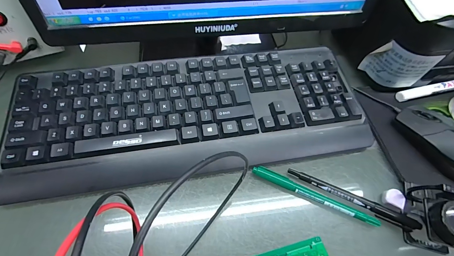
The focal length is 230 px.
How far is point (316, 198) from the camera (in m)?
0.254
